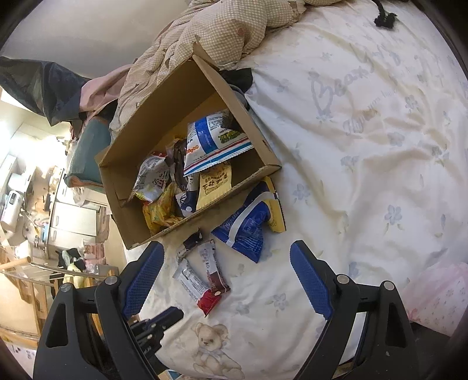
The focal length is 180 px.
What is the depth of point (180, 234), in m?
0.326
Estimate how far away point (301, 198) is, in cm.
21.0
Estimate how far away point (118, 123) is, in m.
0.679
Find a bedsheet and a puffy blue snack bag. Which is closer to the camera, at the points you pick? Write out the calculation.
Bedsheet: pixel (359, 108), depth ~ 16.7 cm
Puffy blue snack bag: pixel (241, 231), depth ~ 21.1 cm
Comparison: 16.7 < 21.1
Answer: bedsheet
